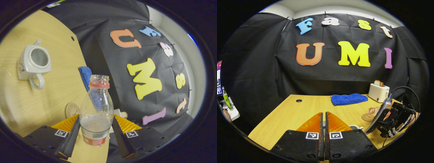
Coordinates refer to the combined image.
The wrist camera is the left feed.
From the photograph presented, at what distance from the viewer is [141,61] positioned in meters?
0.66

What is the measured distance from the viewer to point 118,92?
64.0 cm

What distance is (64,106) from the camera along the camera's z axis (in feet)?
0.64

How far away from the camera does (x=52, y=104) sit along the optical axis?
0.486 ft

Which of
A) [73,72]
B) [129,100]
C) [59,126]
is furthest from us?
[129,100]

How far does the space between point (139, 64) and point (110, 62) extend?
0.940 ft

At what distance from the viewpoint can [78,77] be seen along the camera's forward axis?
0.41 m

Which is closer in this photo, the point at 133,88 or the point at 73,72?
the point at 73,72

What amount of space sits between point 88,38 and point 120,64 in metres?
0.51

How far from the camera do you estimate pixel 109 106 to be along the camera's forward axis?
108 mm

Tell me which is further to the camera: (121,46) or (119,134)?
(121,46)

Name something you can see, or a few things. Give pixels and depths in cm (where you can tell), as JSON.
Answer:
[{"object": "white teapot", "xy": [34, 61]}, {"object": "round coaster", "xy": [71, 110], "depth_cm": 21.2}, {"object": "wooden table", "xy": [19, 106]}]

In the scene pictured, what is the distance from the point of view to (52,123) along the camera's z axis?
11.1cm

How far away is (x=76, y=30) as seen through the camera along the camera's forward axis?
2.270ft

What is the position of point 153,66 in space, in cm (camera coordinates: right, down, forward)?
(47.9, -17.9, 65.3)

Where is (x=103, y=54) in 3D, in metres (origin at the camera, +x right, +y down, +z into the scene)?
(-0.037, -0.296, 0.658)

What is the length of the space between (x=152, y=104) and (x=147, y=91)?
16.0 cm

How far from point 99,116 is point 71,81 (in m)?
0.28
